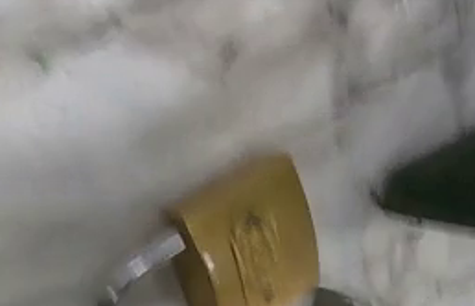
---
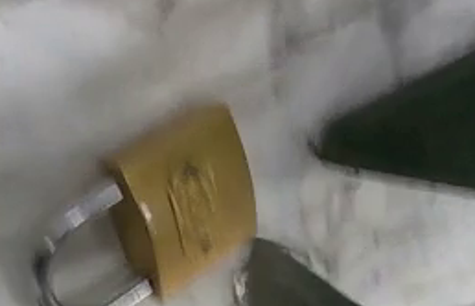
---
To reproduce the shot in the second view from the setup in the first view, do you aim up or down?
down
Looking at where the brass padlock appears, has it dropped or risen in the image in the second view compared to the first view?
risen
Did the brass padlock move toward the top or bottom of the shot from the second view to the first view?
bottom
